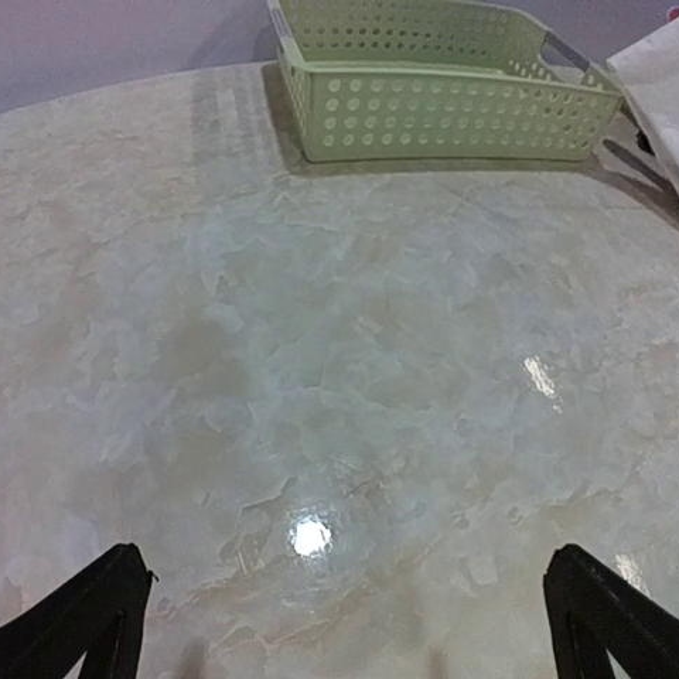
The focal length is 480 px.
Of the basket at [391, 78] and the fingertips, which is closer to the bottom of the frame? The fingertips.
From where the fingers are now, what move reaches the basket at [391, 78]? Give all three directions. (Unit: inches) Right 1.2 inches; up 4.7 inches; forward 10.9 inches.
